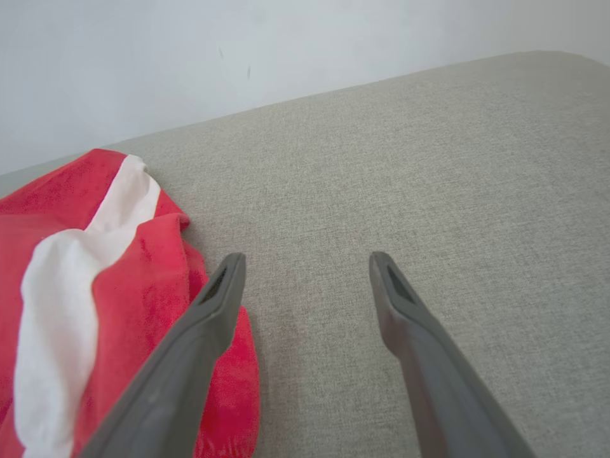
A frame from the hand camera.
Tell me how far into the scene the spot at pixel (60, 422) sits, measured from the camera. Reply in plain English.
Close to 9.6 cm.
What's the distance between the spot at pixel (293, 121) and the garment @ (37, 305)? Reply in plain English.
Close to 25.4 cm.
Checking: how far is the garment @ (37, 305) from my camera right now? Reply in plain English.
Approximately 11.6 cm.
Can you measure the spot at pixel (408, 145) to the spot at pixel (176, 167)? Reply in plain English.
It comes to 20.4 cm.
